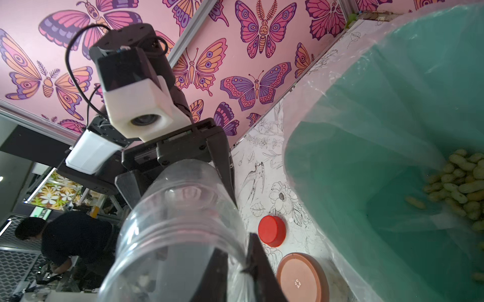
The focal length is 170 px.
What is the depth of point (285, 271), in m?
0.293
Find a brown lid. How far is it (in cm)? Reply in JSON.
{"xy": [301, 277], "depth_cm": 27.1}
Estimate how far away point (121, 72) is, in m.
0.106
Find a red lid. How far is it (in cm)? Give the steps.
Pixel: (271, 224)
Edges: (258, 229), (285, 233)
Size in the image = √((285 − 258)² + (233 − 229)²) = 27 px
Actual size ≈ 7.2 cm
Distance = focal length × actual size / size in the image = 170 × 7.2 / 27 = 45.3 cm
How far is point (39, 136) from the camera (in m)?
0.625
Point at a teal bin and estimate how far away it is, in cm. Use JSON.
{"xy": [380, 131], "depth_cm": 21.5}
